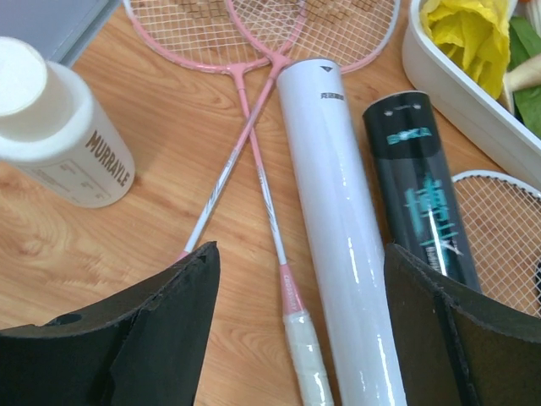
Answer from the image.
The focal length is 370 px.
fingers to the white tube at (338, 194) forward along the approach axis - 12.7 centimetres
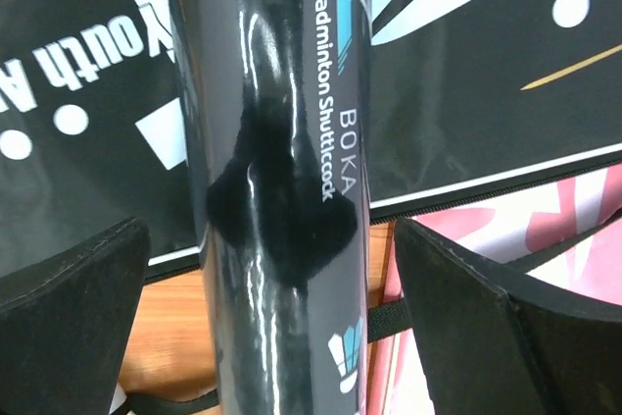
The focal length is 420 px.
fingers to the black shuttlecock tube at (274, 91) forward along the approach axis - 1.8 centimetres
